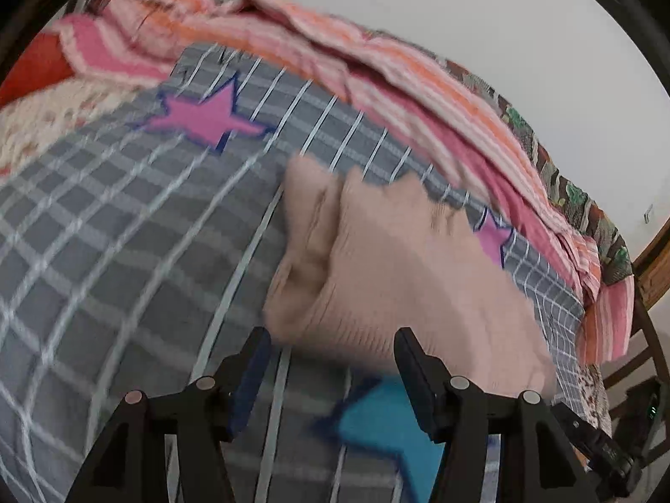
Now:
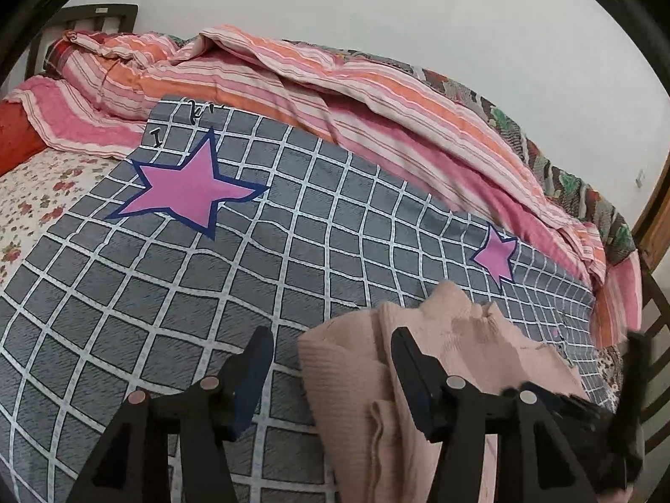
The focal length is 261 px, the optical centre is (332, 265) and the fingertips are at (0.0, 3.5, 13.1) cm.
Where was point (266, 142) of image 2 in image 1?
[284, 92]
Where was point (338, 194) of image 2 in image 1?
[342, 149]
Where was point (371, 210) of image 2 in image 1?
[370, 169]
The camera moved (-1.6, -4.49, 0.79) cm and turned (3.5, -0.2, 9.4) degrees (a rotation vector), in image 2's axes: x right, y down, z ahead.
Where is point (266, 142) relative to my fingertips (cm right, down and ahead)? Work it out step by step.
Same point in image 1: (284, 92)
Lens distortion: too large to triangulate
Depth by eye ~ 29.3 cm
Right of the camera ~ -8.3 cm
Down from the camera ~ -15.5 cm
From the fingertips = (right, down, depth) - fingertips = (-8.3, -15.5, 29.3) - (0.0, 3.5, 13.1) = (-8.3, -19.0, 16.2) cm
Between the fingers? no
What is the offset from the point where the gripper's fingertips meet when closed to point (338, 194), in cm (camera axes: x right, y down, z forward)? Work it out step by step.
Same point in image 1: (342, 149)
Lens distortion: too large to triangulate
Depth by eye ~ 32.0 cm
Right of the camera ~ 0.8 cm
Down from the camera ~ -9.0 cm
From the fingertips = (right, down, depth) - fingertips = (0.8, -9.0, 32.0) - (0.0, 3.5, 13.1) = (0.8, -12.5, 18.9) cm
Between the fingers? no
